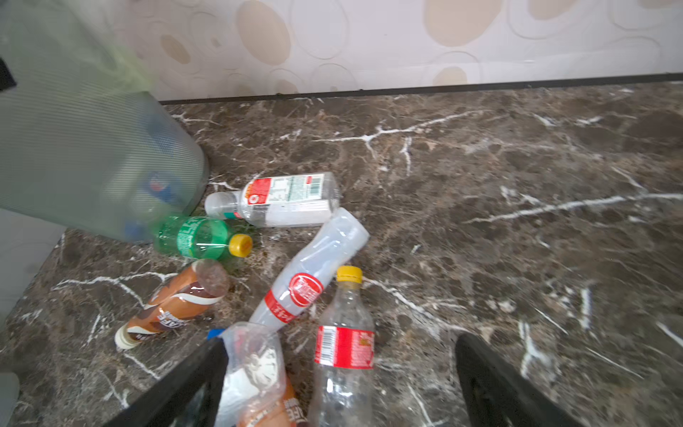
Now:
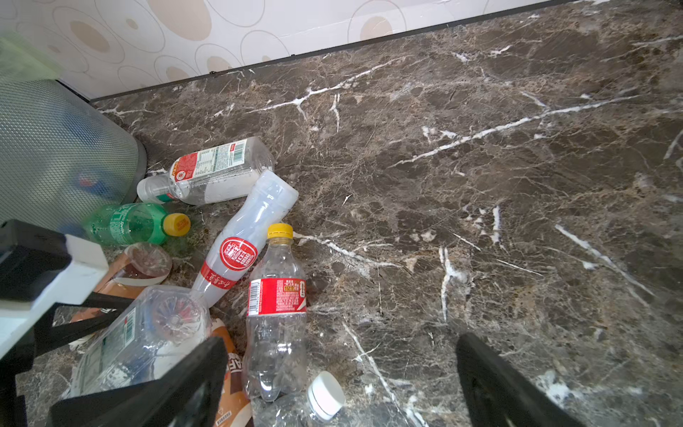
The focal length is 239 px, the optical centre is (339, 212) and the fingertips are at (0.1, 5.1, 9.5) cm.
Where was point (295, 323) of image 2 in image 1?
[364, 378]
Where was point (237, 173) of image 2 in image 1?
[312, 207]
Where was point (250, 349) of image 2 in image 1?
[319, 401]
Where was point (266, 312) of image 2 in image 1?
[341, 366]
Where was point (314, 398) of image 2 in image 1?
out of view
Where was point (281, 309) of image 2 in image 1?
[356, 364]
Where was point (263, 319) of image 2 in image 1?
[335, 371]
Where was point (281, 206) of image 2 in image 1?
[353, 248]
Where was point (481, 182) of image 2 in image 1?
[567, 257]
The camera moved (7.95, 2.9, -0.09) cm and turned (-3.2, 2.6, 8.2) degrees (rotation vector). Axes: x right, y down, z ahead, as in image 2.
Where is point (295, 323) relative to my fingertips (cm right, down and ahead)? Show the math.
In image 1: (364, 378)
Lens distortion: small
With the camera's turn undone = (364, 378) rotated by (3.2, -2.6, -8.2) degrees = (374, 354)
Shift in x = 374 - 295 = 79 px
Pixels from centre = 374 - 339 = 35 px
Depth = (focal length * move right - pixels from centre * move ahead) / shift = (239 * 7.95 - 35 * (-0.09)) / 79 = (1900.05 - (-3.15)) / 79 = 1903.2 / 79 = 24.1 cm
Right of the camera ~ -4.5 cm
Down from the camera ~ 10.5 cm
Offset = (right, down, depth) - fingertips = (-4.5, 10.5, 24.1) - (0.1, 5.1, 9.5) = (-4.6, 5.4, 14.6) cm
Between the fingers? no
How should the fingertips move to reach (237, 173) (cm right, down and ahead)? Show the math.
In image 1: (312, 207)
Lens distortion: small
With the camera's turn undone = (312, 207) rotated by (3.2, -2.6, -8.2) degrees = (300, 198)
Shift in x = 300 - 237 = 63 px
Pixels from centre = 300 - 339 = -39 px
Depth = (focal length * move right - pixels from centre * move ahead) / shift = (239 * 7.95 - (-39) * (-0.09)) / 63 = (1900.05 - 3.51) / 63 = 1896.54 / 63 = 30.1 cm
Right of the camera ~ -12.9 cm
Down from the camera ~ -4.5 cm
Offset = (right, down, depth) - fingertips = (-12.9, -4.5, 30.1) - (0.1, 5.1, 9.5) = (-13.0, -9.6, 20.6) cm
Between the fingers? no
